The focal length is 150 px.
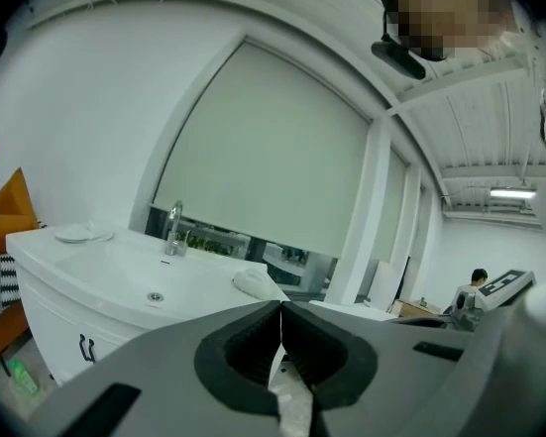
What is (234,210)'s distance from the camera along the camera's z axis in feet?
2.768

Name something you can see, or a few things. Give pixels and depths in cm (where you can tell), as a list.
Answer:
- sink (139, 279)
- crumpled white cloth (253, 279): 49.7 cm
- chrome tap (170, 244): 54.1 cm

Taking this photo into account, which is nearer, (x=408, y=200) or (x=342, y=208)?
(x=342, y=208)

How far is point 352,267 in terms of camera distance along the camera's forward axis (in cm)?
111.9

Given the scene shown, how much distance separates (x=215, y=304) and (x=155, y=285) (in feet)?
0.605

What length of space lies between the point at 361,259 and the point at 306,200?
26.94 inches

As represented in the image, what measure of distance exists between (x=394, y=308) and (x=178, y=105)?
2.663 metres

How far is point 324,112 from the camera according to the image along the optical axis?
3.303ft

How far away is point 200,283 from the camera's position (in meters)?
0.457

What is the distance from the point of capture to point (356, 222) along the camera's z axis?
1191mm

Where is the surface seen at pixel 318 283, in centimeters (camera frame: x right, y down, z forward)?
(48.1, 68.9, 145.1)

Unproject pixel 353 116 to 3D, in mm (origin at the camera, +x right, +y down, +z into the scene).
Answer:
(709, -932, 1116)

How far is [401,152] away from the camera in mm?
1461

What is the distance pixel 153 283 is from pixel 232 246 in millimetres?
865

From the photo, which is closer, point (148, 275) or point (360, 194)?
point (148, 275)

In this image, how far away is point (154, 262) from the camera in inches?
18.25

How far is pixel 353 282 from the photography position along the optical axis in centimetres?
108.6

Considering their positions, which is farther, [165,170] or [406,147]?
[406,147]
